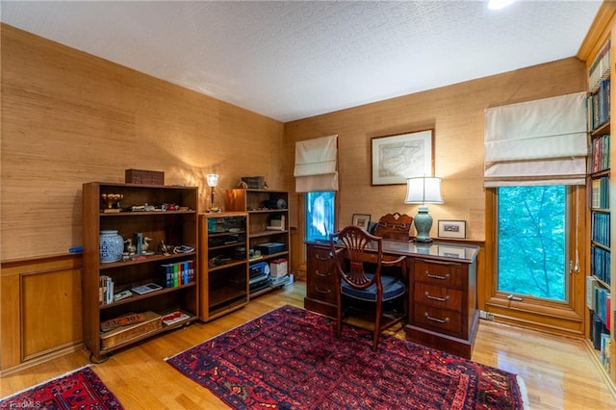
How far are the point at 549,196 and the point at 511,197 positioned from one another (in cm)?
29

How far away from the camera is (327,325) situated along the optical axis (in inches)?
106

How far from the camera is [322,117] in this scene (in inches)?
158

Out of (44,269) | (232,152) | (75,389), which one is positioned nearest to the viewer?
(75,389)

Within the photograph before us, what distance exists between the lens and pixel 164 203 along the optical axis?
2818 millimetres

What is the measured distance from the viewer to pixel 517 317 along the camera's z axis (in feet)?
8.78

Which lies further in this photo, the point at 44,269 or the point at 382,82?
the point at 382,82

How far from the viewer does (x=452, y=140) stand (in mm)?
3006

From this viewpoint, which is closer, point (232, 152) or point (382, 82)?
point (382, 82)

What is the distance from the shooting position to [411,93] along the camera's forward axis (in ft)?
10.7

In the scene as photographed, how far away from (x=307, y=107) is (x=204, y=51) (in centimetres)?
166

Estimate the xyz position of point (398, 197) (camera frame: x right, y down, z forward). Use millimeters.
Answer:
(1134, -90, 3365)

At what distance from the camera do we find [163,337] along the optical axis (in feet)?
8.20

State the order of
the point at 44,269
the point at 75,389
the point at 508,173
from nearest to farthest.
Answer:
the point at 75,389, the point at 44,269, the point at 508,173

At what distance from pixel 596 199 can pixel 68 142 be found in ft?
14.5

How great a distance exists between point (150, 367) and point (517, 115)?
390cm

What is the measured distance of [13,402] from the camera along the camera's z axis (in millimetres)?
1685

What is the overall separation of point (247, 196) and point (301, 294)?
1538mm

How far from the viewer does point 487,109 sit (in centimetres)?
279

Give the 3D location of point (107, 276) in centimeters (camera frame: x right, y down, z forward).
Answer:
(-169, 60, 227)

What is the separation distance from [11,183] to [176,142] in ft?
4.47

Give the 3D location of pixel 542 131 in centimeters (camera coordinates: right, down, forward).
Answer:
(218, -68, 251)

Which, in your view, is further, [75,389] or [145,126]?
[145,126]
